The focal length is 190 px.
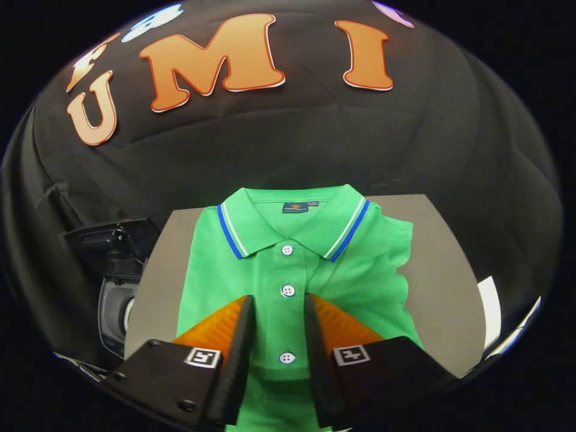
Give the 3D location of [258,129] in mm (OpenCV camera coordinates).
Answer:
(-83, -287, 505)

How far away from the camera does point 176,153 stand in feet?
1.698

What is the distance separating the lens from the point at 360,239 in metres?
0.167

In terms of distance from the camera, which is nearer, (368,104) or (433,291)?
(433,291)

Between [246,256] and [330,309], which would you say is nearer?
[330,309]

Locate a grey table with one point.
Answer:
[435, 276]

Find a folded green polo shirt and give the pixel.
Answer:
(303, 264)

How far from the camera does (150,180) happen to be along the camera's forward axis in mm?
579

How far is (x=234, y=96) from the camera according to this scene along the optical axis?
41.3 centimetres

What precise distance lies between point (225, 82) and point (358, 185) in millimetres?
599

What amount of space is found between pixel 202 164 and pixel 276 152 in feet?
0.803

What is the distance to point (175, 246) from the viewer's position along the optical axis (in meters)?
0.214

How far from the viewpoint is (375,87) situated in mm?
403

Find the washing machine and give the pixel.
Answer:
(115, 299)

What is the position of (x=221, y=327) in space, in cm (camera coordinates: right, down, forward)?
(-3.8, 7.4, 8.9)

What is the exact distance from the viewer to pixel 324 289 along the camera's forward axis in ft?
0.466

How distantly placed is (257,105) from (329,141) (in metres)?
0.251

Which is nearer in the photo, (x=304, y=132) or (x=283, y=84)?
(x=283, y=84)

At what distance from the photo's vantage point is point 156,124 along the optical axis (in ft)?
1.376

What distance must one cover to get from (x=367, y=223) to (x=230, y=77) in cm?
51.9
